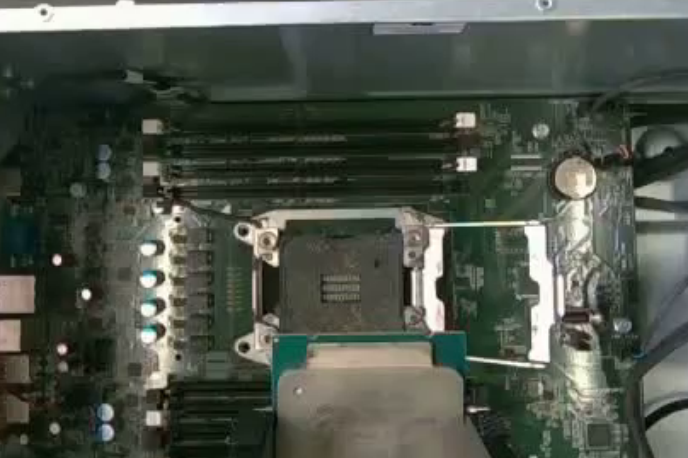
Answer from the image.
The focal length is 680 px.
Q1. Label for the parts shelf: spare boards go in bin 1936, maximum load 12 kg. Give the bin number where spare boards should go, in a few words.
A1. Bin 1936

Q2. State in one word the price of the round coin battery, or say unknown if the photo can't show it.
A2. Unknown

Q3. Edge to edge, how wide is the round coin battery at (573, 174)? Report lengths in centimeters. Tell me briefly.
A3. Looks like 2.2 cm.

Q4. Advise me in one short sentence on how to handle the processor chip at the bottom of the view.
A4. Hold it by its edges and avoid touching the contacts underneath.

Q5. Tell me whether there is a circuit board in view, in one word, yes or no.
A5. Yes

